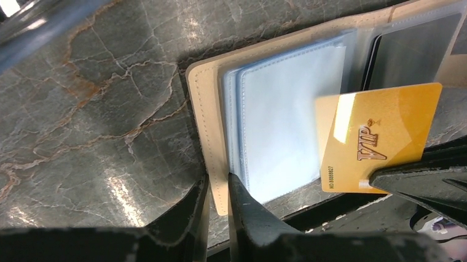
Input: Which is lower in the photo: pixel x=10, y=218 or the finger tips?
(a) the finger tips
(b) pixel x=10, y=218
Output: b
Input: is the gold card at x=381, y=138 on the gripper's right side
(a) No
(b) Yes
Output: b
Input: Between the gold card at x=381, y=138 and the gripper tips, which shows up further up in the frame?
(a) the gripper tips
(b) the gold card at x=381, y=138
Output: b
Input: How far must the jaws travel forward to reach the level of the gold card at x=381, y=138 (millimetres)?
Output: 15 millimetres
